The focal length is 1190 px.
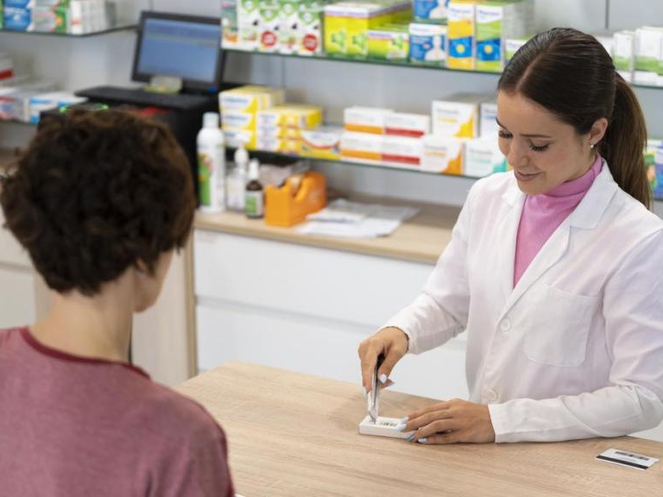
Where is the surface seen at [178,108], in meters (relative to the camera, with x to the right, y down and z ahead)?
(-0.51, -0.46, 3.95)

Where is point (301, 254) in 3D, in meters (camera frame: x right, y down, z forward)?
(-0.10, 0.02, 3.84)

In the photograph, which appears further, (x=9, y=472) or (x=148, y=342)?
(x=148, y=342)

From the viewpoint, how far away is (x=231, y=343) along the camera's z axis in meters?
4.06

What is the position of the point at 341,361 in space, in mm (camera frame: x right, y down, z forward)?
(32, 368, 3869)

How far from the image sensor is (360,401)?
2300mm

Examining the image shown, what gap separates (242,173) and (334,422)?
6.26 ft

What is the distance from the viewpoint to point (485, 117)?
366cm

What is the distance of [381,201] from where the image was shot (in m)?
4.14

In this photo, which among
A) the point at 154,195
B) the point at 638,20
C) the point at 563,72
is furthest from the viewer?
the point at 638,20

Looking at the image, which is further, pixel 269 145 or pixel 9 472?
pixel 269 145

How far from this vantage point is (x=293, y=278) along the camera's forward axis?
388cm

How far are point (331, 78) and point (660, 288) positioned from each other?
221cm

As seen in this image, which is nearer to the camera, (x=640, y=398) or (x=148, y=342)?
(x=640, y=398)

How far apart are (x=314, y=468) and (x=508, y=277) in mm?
559

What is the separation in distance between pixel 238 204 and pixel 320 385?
1.74 m

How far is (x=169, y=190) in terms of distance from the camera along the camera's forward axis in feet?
4.18

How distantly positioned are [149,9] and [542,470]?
2.87 m

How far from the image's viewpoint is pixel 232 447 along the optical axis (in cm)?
211

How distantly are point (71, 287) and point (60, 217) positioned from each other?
92 mm

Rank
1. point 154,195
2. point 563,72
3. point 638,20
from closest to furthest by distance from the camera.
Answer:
point 154,195, point 563,72, point 638,20

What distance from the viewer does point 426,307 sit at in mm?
2448

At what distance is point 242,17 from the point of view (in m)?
3.89
